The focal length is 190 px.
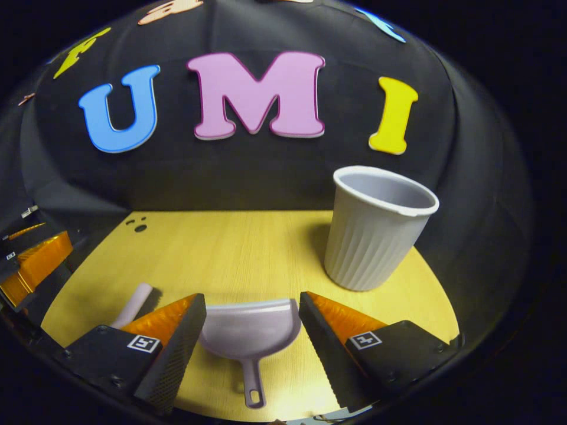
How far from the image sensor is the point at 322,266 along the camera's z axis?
44.0cm

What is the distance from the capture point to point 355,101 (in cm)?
41.0

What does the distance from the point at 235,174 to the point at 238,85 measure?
29.8 centimetres

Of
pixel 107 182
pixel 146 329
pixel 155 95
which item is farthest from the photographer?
pixel 107 182

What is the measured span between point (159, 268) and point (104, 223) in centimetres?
55.7

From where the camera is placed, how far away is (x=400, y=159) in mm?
552

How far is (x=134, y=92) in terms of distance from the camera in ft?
0.90

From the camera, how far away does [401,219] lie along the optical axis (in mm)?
232

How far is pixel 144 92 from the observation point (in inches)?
11.47

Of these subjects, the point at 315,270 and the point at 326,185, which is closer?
the point at 315,270

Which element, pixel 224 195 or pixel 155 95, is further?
pixel 224 195

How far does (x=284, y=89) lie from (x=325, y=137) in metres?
0.19

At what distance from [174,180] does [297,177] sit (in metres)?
0.40

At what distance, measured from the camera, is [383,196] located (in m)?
0.43

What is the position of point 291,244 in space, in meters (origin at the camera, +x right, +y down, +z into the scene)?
(0.024, 0.100, 0.516)

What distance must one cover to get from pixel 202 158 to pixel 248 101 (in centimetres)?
22.8

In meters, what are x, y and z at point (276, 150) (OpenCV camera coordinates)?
(-0.014, -0.194, 0.501)

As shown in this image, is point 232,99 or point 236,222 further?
point 236,222

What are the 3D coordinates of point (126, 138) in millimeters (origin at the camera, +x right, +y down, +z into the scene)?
(-445, -260, 372)

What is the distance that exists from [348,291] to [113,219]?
95.8 cm

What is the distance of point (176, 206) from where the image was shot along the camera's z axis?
0.61 meters

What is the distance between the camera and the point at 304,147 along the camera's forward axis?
50.2 cm

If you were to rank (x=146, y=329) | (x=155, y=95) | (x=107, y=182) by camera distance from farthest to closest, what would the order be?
(x=107, y=182)
(x=155, y=95)
(x=146, y=329)
